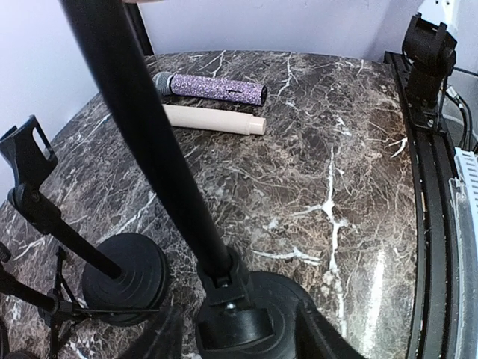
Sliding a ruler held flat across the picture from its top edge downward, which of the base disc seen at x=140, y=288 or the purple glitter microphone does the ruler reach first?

the purple glitter microphone

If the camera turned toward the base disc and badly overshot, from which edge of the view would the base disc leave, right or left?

right

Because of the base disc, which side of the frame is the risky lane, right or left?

left

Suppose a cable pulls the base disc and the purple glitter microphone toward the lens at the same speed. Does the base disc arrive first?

yes

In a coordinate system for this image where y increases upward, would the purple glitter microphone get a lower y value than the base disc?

no

